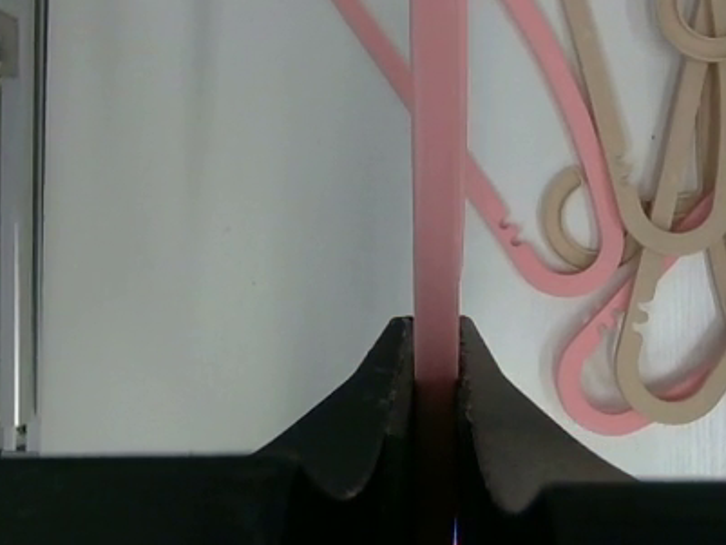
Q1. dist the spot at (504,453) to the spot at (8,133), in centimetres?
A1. 53.0 cm

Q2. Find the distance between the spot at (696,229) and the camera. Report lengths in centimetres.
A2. 45.8 cm

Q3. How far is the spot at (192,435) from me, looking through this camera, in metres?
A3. 0.534 m

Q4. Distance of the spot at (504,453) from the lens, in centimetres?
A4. 7.9 cm

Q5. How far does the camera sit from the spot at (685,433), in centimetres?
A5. 49.1 cm

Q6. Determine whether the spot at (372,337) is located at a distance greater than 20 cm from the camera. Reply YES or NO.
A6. YES

